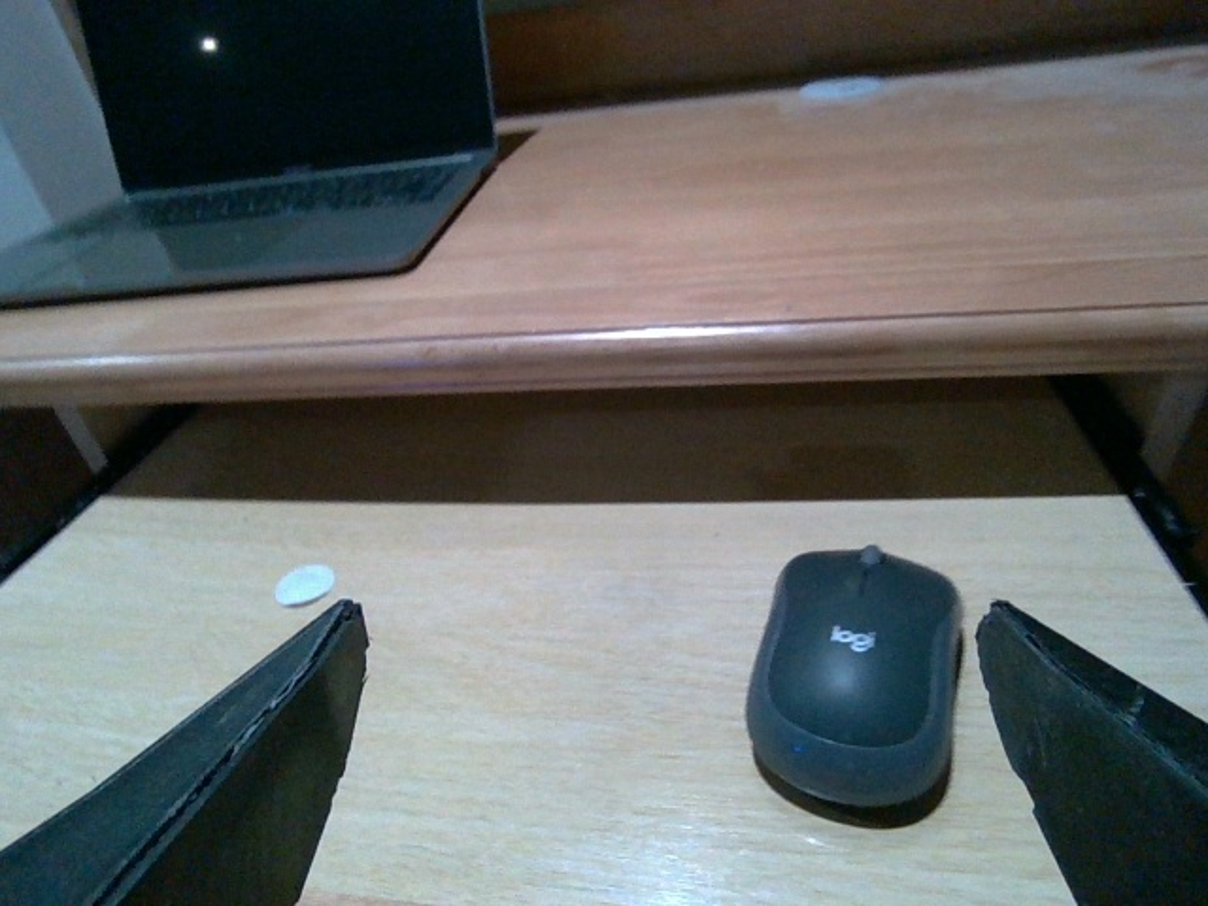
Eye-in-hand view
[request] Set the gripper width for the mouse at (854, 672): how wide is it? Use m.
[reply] 0.057
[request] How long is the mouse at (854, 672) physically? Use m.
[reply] 0.080
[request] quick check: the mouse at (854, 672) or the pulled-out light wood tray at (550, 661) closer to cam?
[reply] mouse
